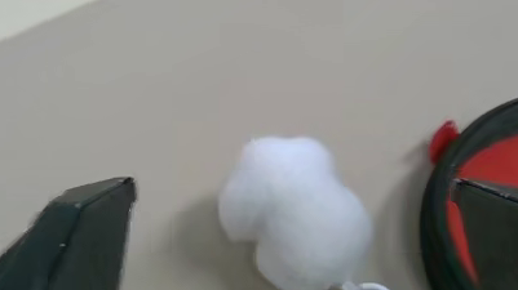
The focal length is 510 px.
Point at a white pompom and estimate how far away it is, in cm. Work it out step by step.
Location: (284, 200)
Opposite edges: (246, 144), (336, 284)
Span in pixels = √((336 − 246)² + (284 − 144)²) = 166 px
Real span ≈ 6.3 cm
Depth = focal length × real span / span in pixels = 510 × 6.3 / 166 = 19.4 cm
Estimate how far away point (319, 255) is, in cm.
18.1
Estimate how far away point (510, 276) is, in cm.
8.3
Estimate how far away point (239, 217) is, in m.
0.192
